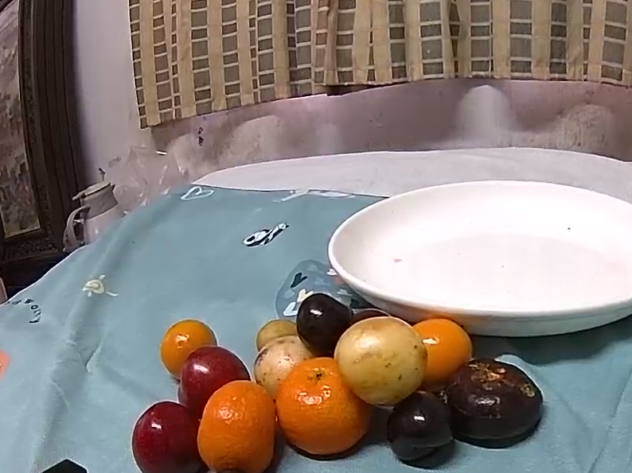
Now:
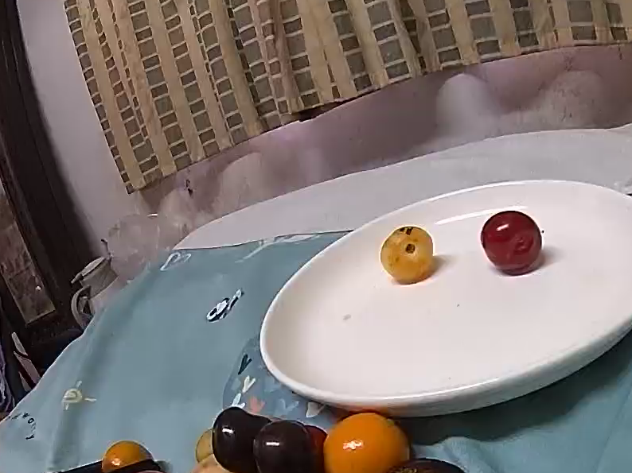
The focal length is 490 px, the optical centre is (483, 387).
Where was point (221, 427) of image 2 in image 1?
[308, 309]
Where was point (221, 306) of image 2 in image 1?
[260, 235]
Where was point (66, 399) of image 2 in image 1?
[88, 288]
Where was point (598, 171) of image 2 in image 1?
[614, 192]
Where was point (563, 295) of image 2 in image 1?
[589, 274]
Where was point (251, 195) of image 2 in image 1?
[262, 154]
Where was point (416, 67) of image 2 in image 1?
[450, 70]
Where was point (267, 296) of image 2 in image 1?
[311, 233]
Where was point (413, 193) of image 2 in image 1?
[450, 175]
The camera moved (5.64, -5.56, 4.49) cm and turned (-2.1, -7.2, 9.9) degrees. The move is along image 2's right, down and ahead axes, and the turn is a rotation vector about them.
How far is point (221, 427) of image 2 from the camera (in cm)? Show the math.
Same point in image 1: (308, 309)
Lens distortion: too large to triangulate
Depth ≈ 20.1 cm
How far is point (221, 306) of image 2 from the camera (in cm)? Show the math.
Same point in image 1: (260, 235)
Lens distortion: too large to triangulate
Depth ≈ 40.7 cm
